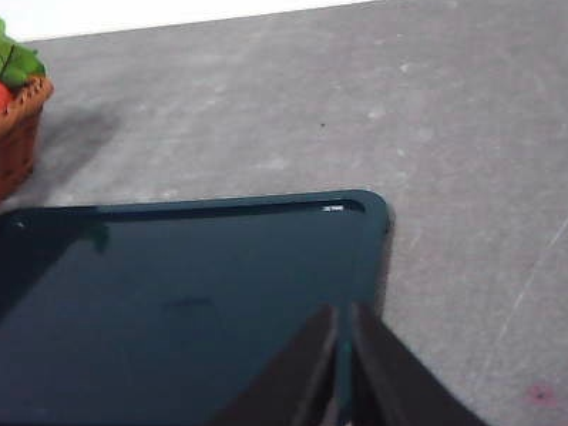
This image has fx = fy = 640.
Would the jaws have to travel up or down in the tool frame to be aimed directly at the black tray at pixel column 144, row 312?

down

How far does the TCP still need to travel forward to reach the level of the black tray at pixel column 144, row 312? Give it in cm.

17

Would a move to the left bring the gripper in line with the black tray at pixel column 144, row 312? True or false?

True

